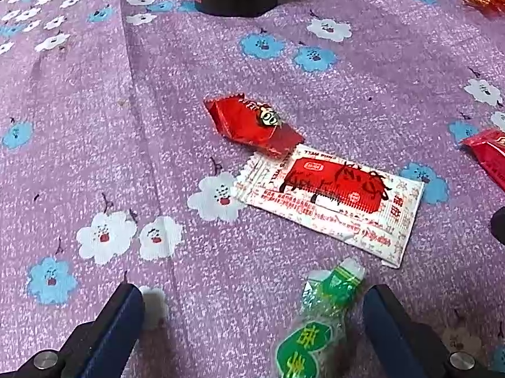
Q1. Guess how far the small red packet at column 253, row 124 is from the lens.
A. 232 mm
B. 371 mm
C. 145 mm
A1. C.

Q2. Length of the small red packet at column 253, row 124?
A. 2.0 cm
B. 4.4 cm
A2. B.

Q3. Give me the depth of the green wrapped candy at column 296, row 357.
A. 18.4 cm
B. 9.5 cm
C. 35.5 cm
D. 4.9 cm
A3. B.

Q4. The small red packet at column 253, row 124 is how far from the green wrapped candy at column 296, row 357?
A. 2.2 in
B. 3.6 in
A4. B.

